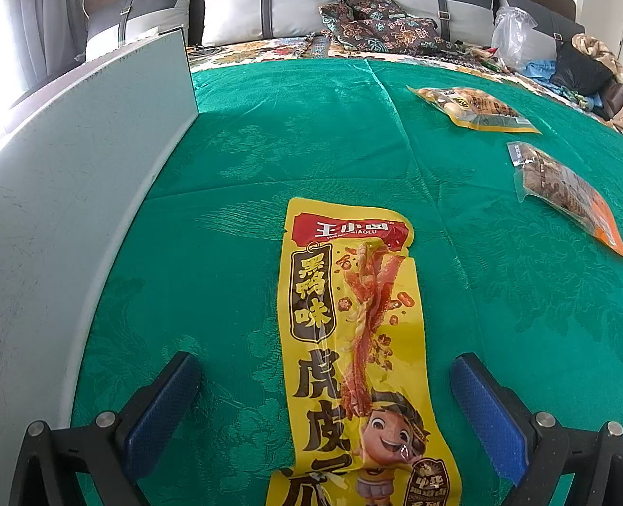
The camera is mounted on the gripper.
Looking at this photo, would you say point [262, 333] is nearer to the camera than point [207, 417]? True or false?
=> False
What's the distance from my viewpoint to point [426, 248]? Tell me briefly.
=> Somewhere near 5.6 in.
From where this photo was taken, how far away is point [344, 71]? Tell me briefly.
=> About 13.2 in from the camera.
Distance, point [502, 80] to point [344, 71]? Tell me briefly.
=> About 26.8 in, straight-line.
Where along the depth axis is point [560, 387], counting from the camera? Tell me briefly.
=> 3.5 in from the camera.
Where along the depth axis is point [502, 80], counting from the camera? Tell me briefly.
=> The depth is 25.3 in.
